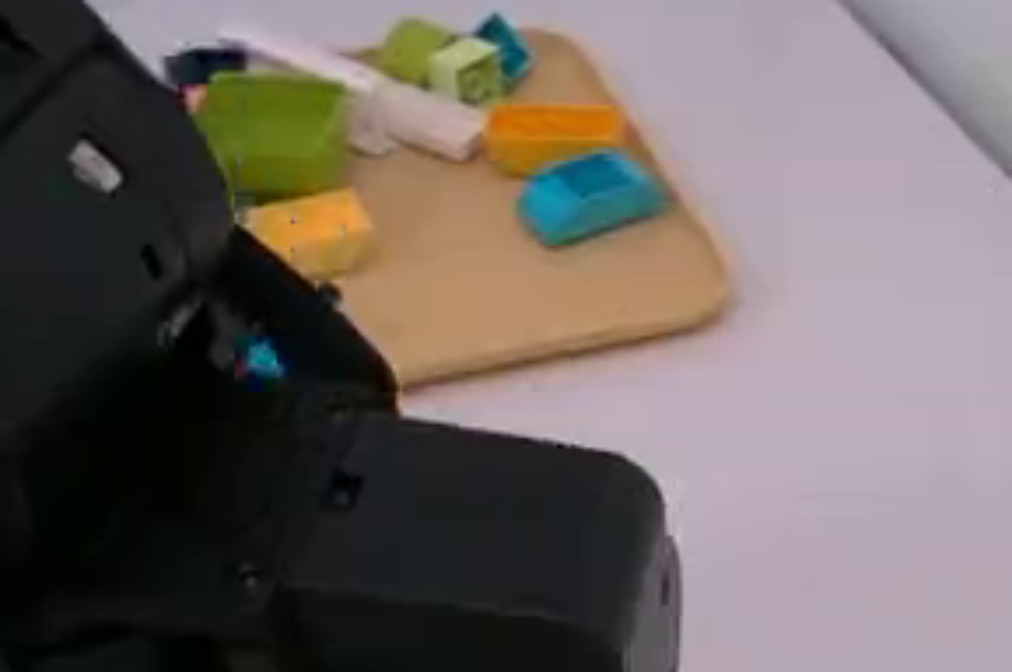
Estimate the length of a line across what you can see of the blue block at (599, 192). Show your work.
Real span: about 6.2 cm
Edges: (523, 218), (649, 176)
Span in pixels = sqrt((649 - 523)^2 + (218 - 176)^2) = 133 px
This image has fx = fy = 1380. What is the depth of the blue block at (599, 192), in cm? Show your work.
Distance from the camera = focal length * real span / span in pixels = 1380 * 6.2 / 133 = 64.3 cm
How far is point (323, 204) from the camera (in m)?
0.607
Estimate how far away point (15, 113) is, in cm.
17.9
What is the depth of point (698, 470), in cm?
54.5
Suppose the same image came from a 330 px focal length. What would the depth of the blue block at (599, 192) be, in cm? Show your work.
Distance from the camera = focal length * real span / span in pixels = 330 * 6.2 / 133 = 15.4 cm
